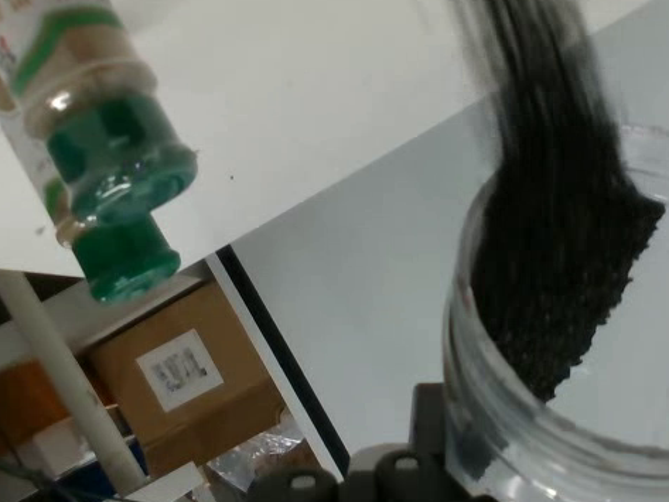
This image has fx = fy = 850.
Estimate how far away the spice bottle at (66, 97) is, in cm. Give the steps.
True size ≈ 3.5 cm
Edge pixels: (23, 120), (140, 59)
Size in the image = √((140 - 23)² + (120 - 59)²) = 132 px
Depth = focal length × true size / size in the image = 850 × 3.5 / 132 = 22.5 cm
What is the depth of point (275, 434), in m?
1.334
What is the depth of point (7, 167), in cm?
42.0
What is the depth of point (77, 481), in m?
1.243
